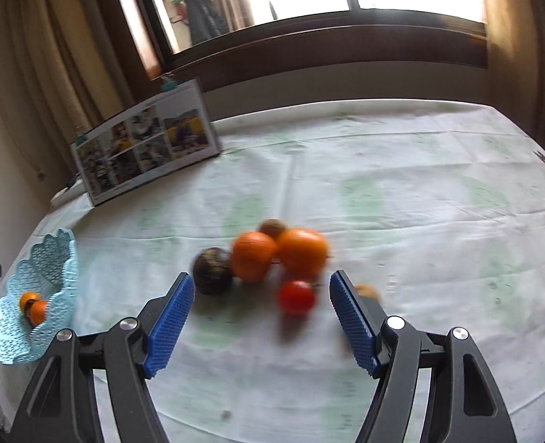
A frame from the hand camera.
Q1. For this image, determine the depth of the small brown fruit @ [272, 227].
A: 206 millimeters
B: 645 millimeters
C: 365 millimeters
A1. A

Q2. For this image, determine the depth of the dark fruit @ [212, 270].
A: 186 millimeters
B: 542 millimeters
C: 318 millimeters
D: 109 millimeters
A2. A

Q3. For this image, determine the depth of the surface at [367, 352].
A: 43 millimeters
B: 165 millimeters
C: 67 millimeters
D: 105 millimeters
A3. C

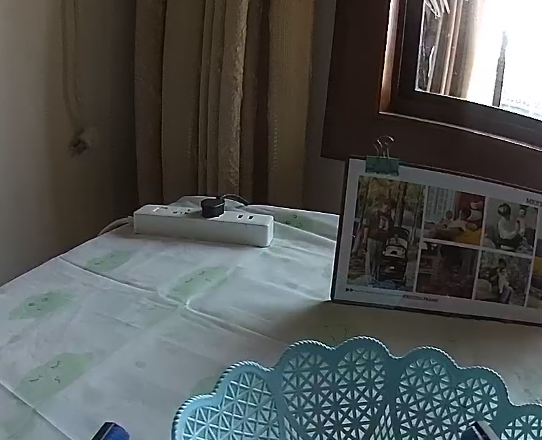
Q4. For this image, determine the depth of the surface at [524, 95].
A: 850 millimeters
B: 446 millimeters
A4. A

Q5. For this image, determine the depth of the surface at [417, 274].
A: 396 millimeters
B: 270 millimeters
A5. A

Q6. For this image, determine the depth of the surface at [478, 118].
A: 554 millimeters
B: 244 millimeters
C: 367 millimeters
D: 834 millimeters
A6. D

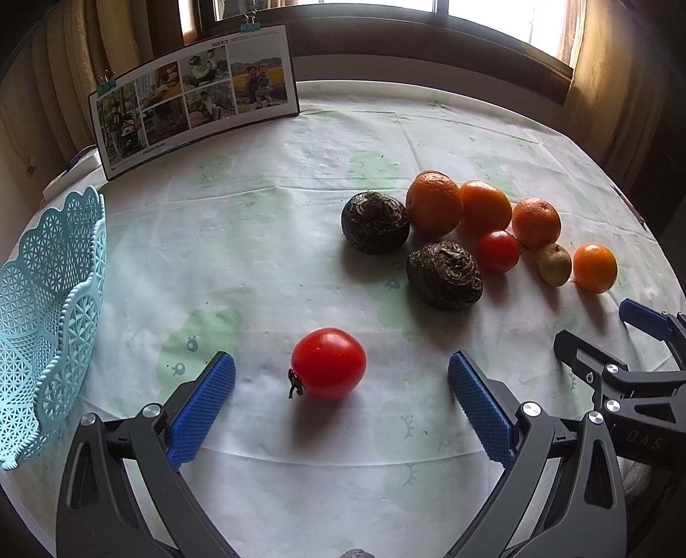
Q7. For this image, determine the depth of the surface at [281, 447].
A: 93 millimeters
B: 185 millimeters
C: 370 millimeters
A7. A

Q8. For this image, determine the depth of the red tomato @ [328, 362].
A: 91 millimeters
B: 43 millimeters
A8. A

Q9. For this image, determine the depth of the surface at [529, 183].
A: 215 millimeters
B: 367 millimeters
A9. A

